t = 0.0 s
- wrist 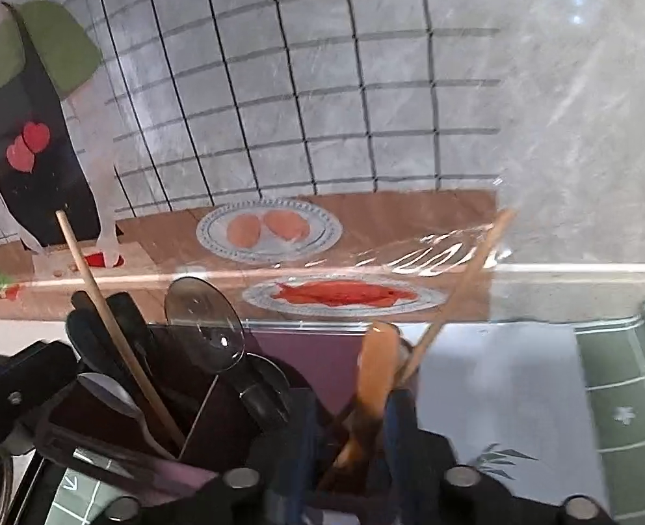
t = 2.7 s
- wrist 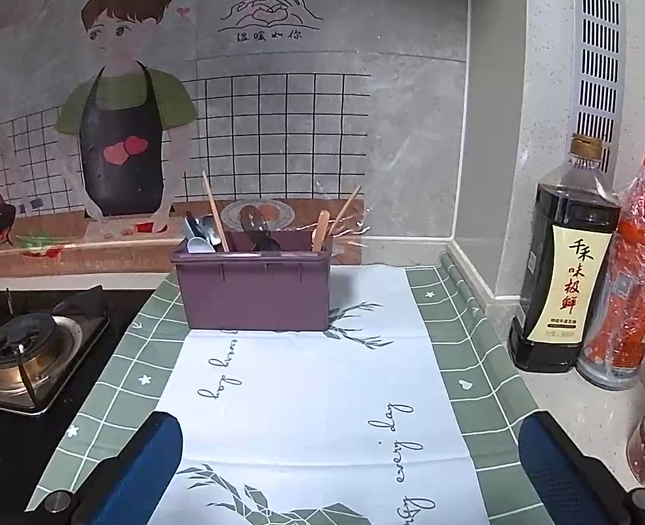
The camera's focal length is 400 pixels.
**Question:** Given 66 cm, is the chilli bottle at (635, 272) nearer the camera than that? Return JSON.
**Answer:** {"answer": true}

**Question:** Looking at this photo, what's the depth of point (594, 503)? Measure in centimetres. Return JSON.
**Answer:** {"answer_cm": 5.8}

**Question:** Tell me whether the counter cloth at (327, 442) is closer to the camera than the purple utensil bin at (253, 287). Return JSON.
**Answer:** {"answer": true}

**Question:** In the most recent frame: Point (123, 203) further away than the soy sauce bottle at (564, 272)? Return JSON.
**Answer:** {"answer": true}

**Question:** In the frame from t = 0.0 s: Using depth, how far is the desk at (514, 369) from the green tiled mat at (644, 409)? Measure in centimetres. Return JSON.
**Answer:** {"answer_cm": 10.5}

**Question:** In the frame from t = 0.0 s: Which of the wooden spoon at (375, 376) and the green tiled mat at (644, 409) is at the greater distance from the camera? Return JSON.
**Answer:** {"answer": "green tiled mat"}

